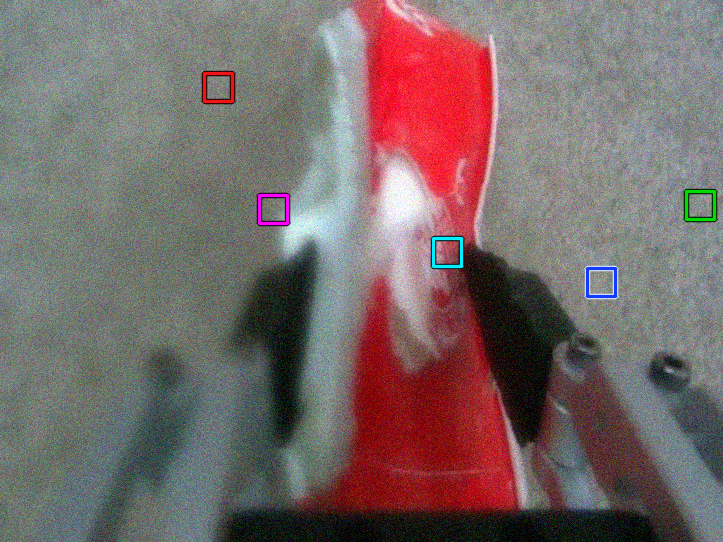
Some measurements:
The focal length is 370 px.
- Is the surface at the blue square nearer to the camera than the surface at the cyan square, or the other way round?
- The surface at the cyan square
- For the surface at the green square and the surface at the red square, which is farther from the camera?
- The surface at the green square
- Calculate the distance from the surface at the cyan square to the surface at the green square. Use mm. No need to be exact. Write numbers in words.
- One hundred fifty millimetres
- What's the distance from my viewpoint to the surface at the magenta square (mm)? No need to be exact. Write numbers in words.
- One hundred forty-seven millimetres
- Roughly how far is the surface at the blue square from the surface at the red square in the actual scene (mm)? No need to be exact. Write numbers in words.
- One hundred eighty millimetres
